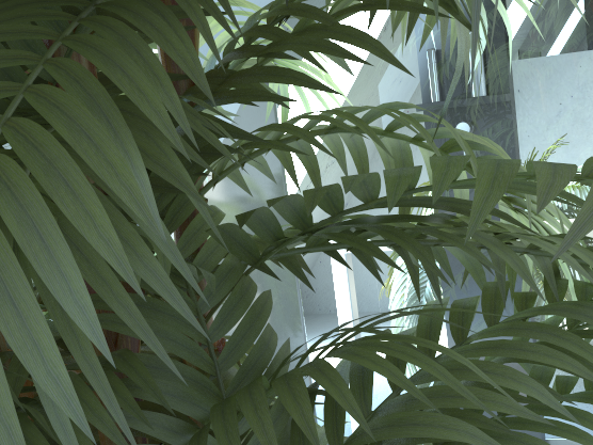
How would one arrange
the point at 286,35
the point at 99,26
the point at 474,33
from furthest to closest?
1. the point at 286,35
2. the point at 99,26
3. the point at 474,33

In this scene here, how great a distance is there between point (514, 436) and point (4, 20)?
37 cm

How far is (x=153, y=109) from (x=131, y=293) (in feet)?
0.59

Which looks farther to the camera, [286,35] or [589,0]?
[589,0]

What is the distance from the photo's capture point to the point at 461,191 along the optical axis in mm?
742

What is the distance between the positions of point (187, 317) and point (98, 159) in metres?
0.08

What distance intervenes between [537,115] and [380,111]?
3.58ft

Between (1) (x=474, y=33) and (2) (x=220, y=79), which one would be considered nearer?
(1) (x=474, y=33)

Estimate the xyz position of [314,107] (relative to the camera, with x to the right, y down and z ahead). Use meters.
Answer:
(0.03, -0.22, 1.80)

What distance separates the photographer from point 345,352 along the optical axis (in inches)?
18.2

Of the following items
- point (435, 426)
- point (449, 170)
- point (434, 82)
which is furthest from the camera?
point (434, 82)

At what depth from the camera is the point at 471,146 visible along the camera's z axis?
0.68 meters

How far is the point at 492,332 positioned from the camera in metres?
0.57

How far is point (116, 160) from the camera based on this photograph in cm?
36

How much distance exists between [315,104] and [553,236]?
125 centimetres

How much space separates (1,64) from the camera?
0.40m

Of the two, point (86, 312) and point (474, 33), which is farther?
point (86, 312)

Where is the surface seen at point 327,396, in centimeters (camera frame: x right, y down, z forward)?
(2, 11, 58)

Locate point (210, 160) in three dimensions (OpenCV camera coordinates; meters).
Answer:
(-0.05, -0.04, 0.60)

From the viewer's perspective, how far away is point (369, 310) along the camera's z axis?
71.4 inches

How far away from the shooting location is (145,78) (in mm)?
403

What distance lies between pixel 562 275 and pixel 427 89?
1.36 ft

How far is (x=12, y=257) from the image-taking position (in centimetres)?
32
